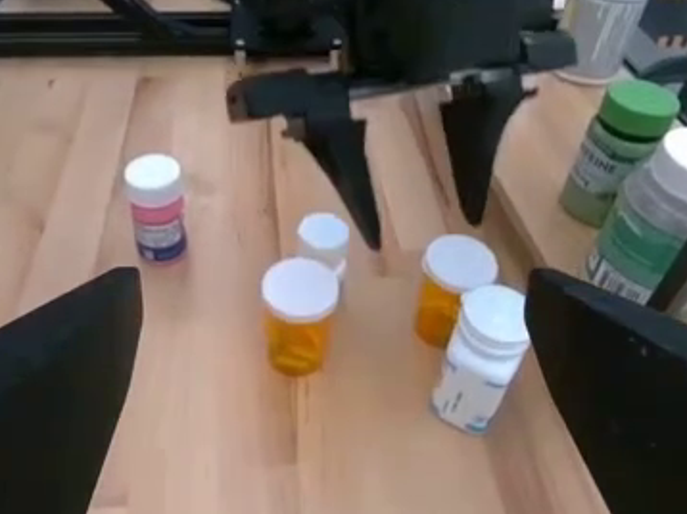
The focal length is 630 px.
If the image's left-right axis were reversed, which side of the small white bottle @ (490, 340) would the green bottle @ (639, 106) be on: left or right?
Left.
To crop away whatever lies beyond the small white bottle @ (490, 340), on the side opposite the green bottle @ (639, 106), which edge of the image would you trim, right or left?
Left.
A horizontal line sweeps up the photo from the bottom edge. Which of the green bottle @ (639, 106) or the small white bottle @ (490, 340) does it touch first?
The small white bottle.
